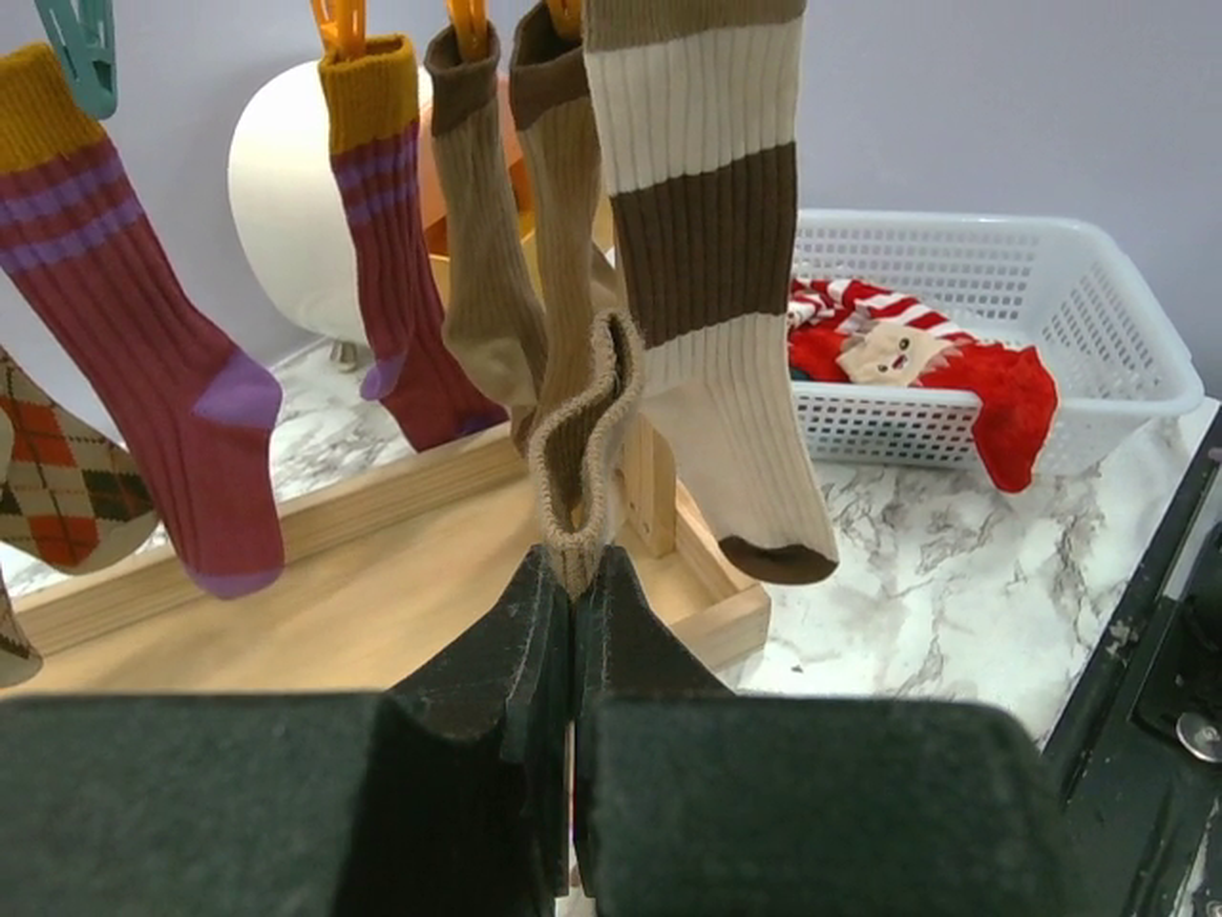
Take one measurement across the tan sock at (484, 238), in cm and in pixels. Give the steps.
Actual size ≈ 16.8 cm
Endpoints: (469, 64), (500, 404)
Size in pixels = sqrt((500 - 469)^2 + (404 - 64)^2) = 341 px
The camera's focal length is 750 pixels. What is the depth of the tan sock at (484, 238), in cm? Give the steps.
Distance = focal length * actual size / size in pixels = 750 * 16.8 / 341 = 37.0 cm
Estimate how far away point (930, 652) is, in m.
0.49
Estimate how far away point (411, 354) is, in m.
0.47
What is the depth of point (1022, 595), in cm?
51.4
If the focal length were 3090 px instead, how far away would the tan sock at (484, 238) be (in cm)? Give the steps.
Distance = focal length * actual size / size in pixels = 3090 * 16.8 / 341 = 152.2 cm
